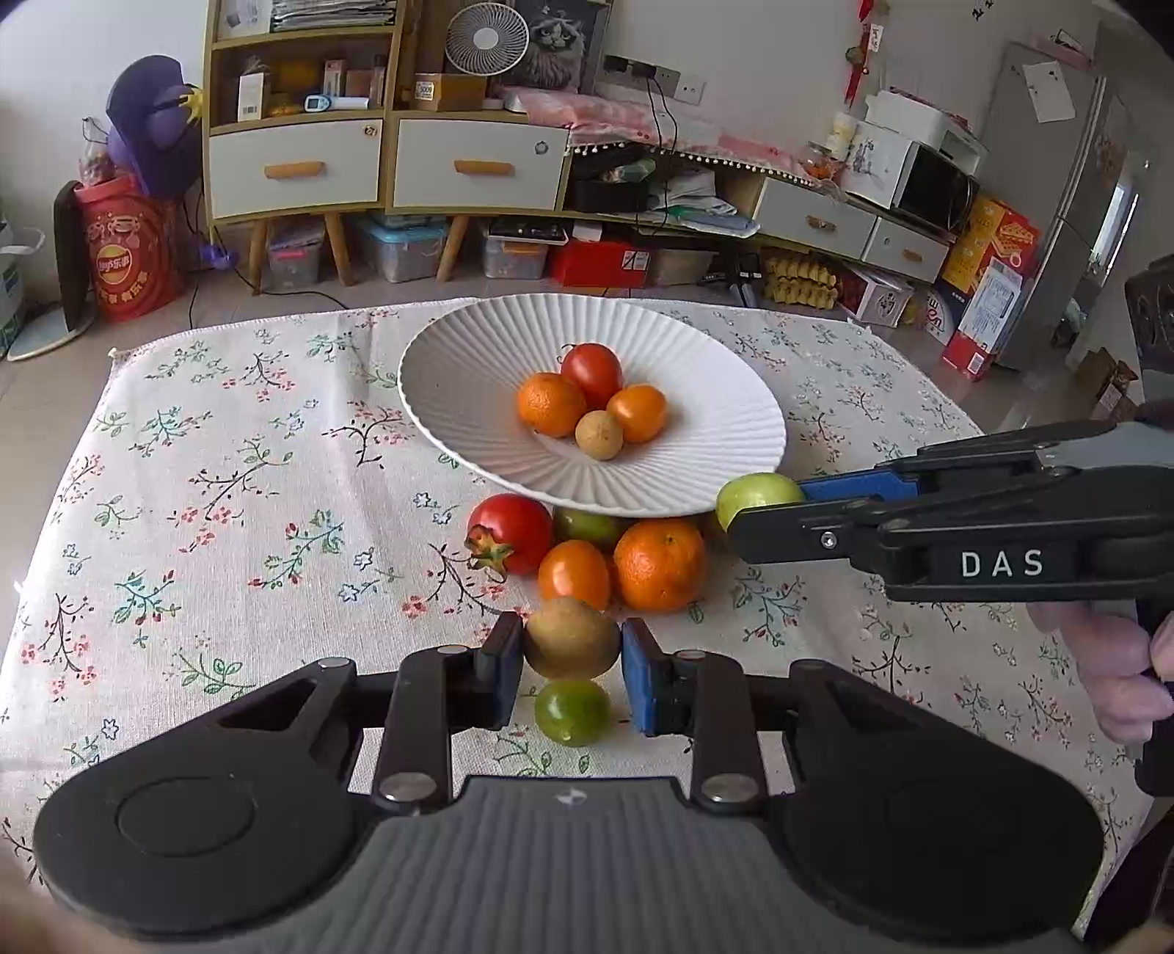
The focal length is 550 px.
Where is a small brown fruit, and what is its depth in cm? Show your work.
Pixel: (599, 434)
Edge pixels: (581, 417), (618, 454)
Apparent size = √((618 − 581)² + (454 − 417)²) = 52 px
Physical size ≈ 2.7 cm
Distance from the camera = focal length × physical size / apparent size = 550 × 2.7 / 52 = 28.6 cm
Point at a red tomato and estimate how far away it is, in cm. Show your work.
Pixel: (591, 373)
Edge pixels: (575, 346), (612, 396)
Apparent size = √((612 − 575)² + (396 − 346)²) = 62 px
Physical size ≈ 3.6 cm
Distance from the camera = focal length × physical size / apparent size = 550 × 3.6 / 62 = 31.9 cm
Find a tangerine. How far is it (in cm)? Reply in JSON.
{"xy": [551, 404], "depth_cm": 27.8}
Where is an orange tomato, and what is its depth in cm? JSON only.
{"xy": [636, 412], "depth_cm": 29.2}
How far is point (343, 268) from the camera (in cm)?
105.9
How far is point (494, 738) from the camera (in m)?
0.19
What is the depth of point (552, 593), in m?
0.22
